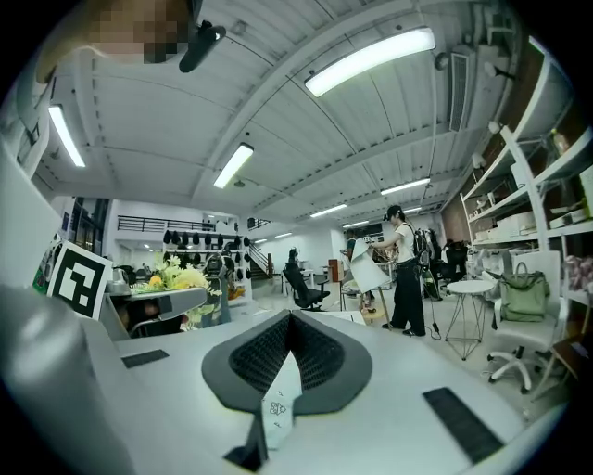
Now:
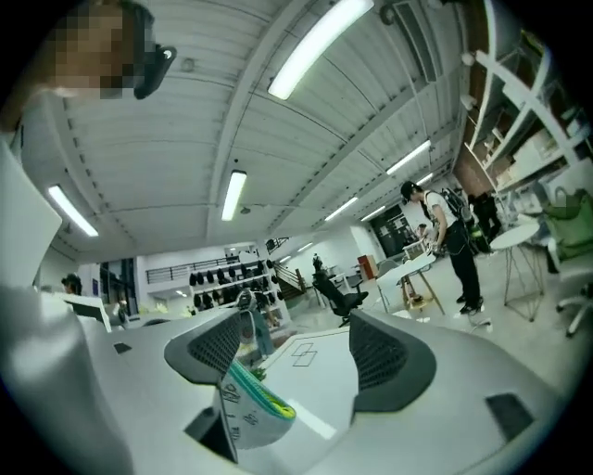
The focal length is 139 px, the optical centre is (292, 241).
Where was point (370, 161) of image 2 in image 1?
[369, 177]
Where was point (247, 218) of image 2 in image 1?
[238, 191]
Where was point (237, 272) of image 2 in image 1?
[213, 241]
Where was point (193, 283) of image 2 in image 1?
[166, 241]
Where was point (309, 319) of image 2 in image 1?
[269, 303]
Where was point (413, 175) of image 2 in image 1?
[403, 203]
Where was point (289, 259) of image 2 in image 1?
[264, 242]
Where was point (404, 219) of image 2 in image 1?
[382, 238]
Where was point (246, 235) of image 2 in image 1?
[231, 206]
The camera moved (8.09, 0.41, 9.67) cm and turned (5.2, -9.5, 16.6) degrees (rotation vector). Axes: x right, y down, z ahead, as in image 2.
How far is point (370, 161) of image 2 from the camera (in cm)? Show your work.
In image 1: (369, 177)
Lens distortion: too large to triangulate
Depth ≈ 269.8 cm
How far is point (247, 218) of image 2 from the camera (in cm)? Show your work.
In image 1: (238, 191)
Lens distortion: small
With the camera's turn undone = (238, 191) rotated by (-5.2, 9.5, -16.6) degrees = (255, 220)
Disparity in x = 255 − 247 = 8 px, too small to triangulate
Depth ≈ 336.9 cm
